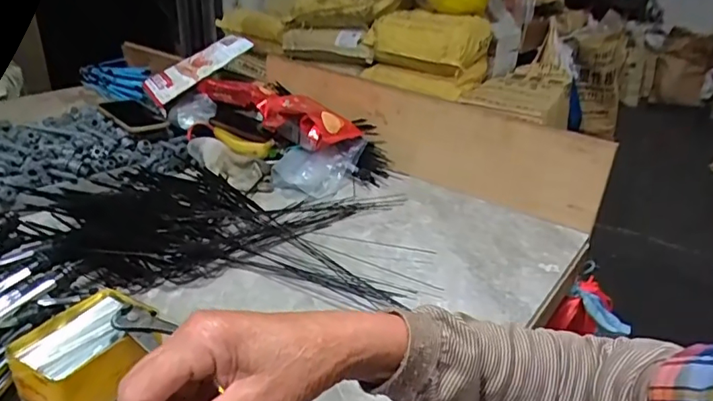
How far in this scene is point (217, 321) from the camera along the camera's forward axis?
0.281 meters

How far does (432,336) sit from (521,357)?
0.229ft

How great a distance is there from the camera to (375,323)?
1.070 ft

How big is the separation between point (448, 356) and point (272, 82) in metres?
0.796

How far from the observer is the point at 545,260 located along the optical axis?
721mm

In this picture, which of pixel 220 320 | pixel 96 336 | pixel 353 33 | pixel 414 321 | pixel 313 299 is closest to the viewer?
pixel 220 320

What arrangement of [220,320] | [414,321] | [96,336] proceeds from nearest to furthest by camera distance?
[220,320]
[414,321]
[96,336]

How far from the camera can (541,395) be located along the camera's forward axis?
36.0cm

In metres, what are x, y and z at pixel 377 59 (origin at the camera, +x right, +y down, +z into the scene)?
(0.072, -0.495, 1.859)

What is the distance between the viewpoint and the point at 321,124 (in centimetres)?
85.2

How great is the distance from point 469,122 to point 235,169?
1.276 ft

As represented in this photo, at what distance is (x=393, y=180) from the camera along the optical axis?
35.86 inches

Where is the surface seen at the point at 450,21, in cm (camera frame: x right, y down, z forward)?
(31.0, -59.0, 174.8)

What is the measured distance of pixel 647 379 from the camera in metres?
0.324

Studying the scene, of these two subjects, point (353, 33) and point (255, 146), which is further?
point (353, 33)

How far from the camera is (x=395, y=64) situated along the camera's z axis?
73.99 inches

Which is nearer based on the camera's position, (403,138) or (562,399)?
(562,399)

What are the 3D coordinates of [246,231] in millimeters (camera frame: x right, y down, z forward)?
(-144, 41, 691)

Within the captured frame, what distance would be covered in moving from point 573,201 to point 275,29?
1.464m

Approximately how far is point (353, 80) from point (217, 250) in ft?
1.244

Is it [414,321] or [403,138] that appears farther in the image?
[403,138]

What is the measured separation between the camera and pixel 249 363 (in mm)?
281

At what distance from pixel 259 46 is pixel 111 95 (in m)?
1.008
